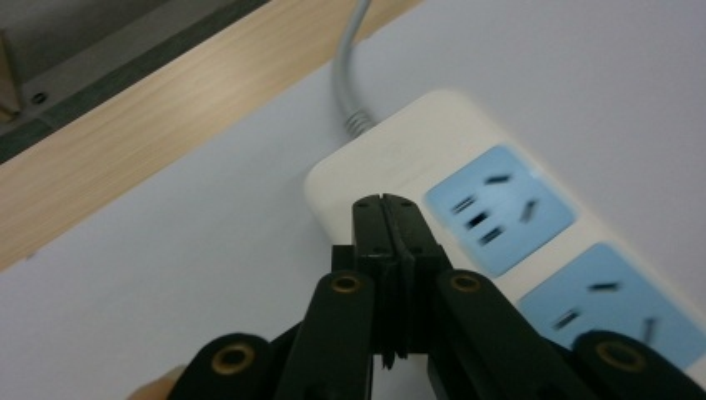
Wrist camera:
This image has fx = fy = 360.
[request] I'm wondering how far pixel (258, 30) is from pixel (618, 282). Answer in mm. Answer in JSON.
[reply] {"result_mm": 242}
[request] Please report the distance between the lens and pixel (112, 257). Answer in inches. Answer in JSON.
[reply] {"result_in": 6}
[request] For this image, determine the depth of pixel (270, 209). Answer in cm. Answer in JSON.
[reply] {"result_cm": 16}
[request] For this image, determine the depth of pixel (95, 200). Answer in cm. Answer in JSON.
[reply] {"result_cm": 21}
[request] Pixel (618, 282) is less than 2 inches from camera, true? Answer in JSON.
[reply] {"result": false}
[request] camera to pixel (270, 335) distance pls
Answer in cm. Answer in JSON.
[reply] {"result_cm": 14}
